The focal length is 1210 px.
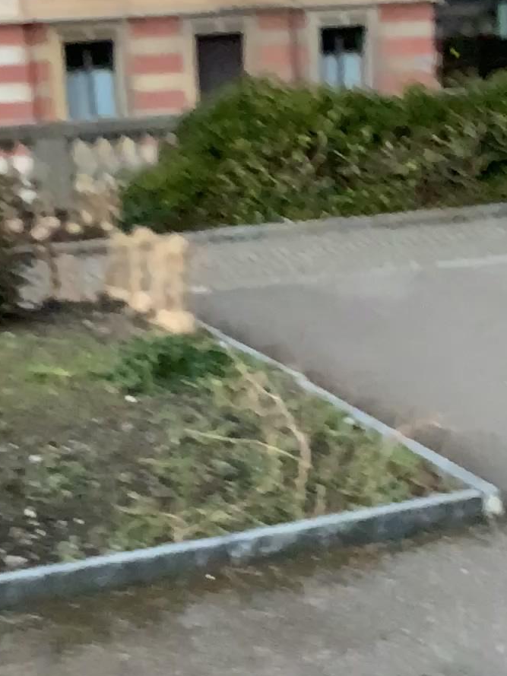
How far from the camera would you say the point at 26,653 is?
3.04 m

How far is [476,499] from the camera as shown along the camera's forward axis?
3636 millimetres

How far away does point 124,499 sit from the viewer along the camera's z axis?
3.93 metres

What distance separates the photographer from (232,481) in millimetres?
4041

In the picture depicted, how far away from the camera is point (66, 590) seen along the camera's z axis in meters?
3.37

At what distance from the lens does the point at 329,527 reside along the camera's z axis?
11.3ft
